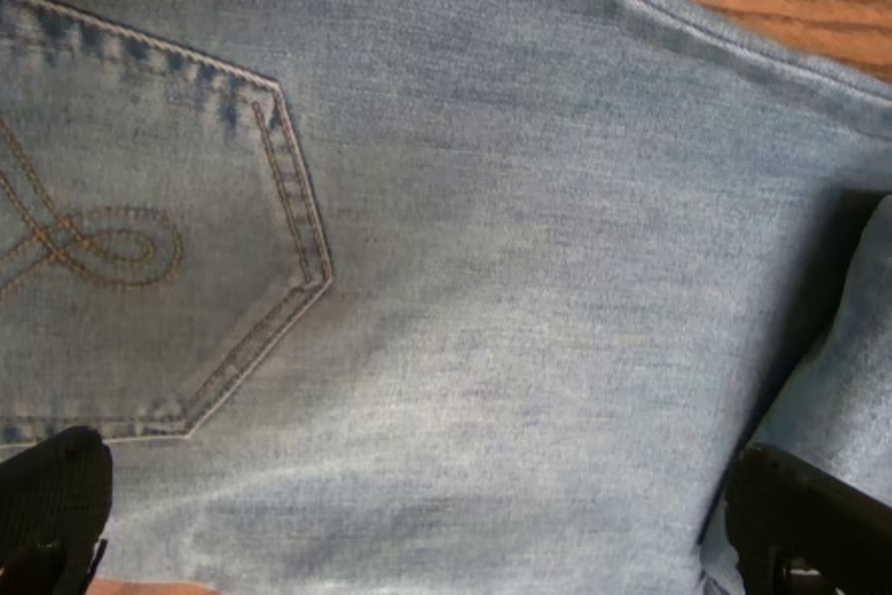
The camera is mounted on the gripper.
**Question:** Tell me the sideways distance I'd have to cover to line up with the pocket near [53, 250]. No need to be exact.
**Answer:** left by 11 cm

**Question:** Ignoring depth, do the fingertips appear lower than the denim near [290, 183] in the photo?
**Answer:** yes

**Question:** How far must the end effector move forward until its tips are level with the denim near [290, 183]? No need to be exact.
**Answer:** around 11 cm

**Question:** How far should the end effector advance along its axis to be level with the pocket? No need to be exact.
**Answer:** around 9 cm

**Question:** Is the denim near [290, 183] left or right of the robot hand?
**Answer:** left

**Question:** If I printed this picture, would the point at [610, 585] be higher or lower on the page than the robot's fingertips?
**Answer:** lower

